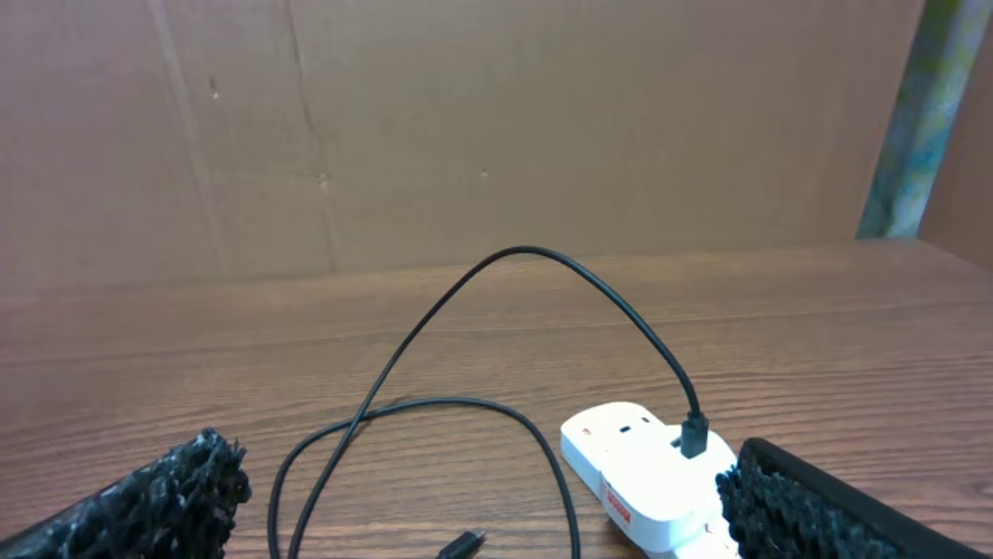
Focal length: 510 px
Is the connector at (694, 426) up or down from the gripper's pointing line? down
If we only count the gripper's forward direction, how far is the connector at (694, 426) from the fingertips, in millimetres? ~128 millimetres
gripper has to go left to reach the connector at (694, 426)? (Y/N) N
